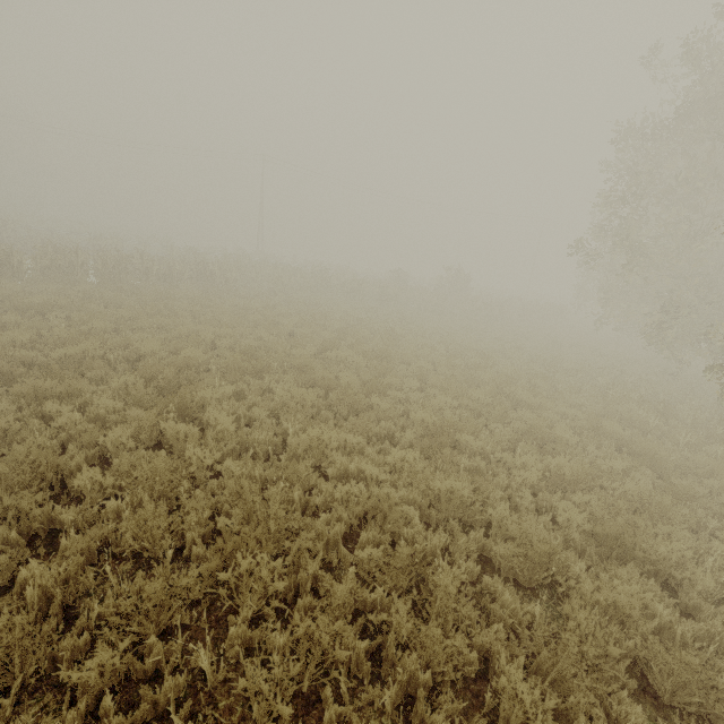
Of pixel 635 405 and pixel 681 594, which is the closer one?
pixel 681 594

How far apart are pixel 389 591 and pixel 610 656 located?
89.0 inches

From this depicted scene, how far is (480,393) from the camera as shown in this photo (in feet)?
31.4

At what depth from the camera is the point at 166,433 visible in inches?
232

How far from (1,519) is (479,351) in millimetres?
15015

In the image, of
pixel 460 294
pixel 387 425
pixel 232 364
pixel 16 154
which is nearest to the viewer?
pixel 387 425

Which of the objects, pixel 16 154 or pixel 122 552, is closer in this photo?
pixel 122 552

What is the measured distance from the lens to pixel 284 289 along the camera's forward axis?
79.8 feet

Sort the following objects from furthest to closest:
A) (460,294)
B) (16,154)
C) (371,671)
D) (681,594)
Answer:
1. (16,154)
2. (460,294)
3. (681,594)
4. (371,671)

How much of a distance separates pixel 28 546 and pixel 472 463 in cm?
646

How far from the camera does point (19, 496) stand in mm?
4062

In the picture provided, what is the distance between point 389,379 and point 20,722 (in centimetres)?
795

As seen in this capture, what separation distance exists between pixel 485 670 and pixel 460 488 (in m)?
2.15

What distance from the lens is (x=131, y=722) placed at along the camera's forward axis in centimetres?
270

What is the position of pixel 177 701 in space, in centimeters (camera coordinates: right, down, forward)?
(-152, 280, 298)

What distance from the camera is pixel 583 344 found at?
22.4m

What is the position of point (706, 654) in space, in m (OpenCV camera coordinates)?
(3.55, 3.01, 3.73)

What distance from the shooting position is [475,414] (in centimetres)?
917

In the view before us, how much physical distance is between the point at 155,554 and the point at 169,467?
107cm

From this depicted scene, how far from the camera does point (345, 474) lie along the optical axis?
604cm

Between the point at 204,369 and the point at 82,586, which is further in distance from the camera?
the point at 204,369

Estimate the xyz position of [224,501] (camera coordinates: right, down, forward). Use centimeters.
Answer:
(-194, 197, 511)
